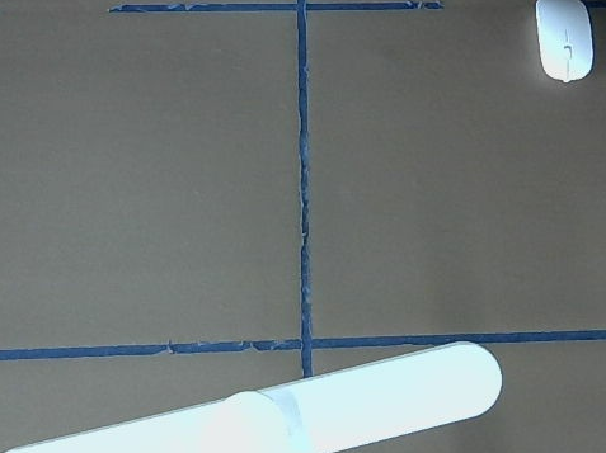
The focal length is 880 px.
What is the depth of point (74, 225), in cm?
87.7
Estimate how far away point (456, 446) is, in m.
0.802
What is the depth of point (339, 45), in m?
0.975
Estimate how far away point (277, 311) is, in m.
0.848
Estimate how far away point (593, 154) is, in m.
0.934
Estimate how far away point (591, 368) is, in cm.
84.1
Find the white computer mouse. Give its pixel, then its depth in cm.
(563, 23), 97.5 cm
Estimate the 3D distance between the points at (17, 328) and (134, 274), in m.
0.118
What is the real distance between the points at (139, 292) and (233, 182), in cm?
14.8
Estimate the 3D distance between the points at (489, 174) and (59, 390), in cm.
47.6
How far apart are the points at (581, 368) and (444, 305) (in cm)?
14.4
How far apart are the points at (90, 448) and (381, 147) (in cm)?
54.1
